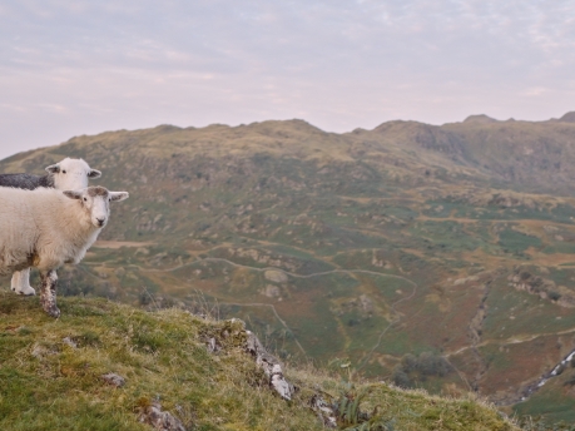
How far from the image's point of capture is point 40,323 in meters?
9.31

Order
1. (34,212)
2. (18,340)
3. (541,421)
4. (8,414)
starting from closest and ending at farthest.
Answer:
(8,414) < (18,340) < (34,212) < (541,421)

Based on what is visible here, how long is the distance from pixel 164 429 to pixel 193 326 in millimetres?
4264

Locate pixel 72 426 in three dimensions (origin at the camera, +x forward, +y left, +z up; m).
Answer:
(6.79, 2.71, -2.65)

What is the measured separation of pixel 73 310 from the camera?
10.7 m

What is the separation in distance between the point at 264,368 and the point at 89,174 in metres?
6.97

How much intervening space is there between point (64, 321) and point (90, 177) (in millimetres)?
5701

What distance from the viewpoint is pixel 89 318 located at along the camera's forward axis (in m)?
10.2

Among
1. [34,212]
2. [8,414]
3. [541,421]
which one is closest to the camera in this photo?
[8,414]

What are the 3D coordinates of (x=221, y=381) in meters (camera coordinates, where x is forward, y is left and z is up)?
(9.64, 1.18, -2.88)

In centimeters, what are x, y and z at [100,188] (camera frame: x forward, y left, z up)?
(1016, 356, 50)

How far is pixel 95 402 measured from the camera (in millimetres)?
7307

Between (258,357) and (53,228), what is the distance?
16.0 ft

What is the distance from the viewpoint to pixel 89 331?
30.5 feet

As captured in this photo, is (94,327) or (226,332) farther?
(226,332)

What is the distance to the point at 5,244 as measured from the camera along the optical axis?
956 cm

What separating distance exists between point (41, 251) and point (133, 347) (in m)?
2.62

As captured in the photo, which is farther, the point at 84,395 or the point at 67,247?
the point at 67,247

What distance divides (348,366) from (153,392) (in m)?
3.68

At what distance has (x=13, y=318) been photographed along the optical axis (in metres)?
9.40

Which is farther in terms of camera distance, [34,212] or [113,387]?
[34,212]

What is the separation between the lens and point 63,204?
10643mm

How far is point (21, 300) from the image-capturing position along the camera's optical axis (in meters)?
10.8
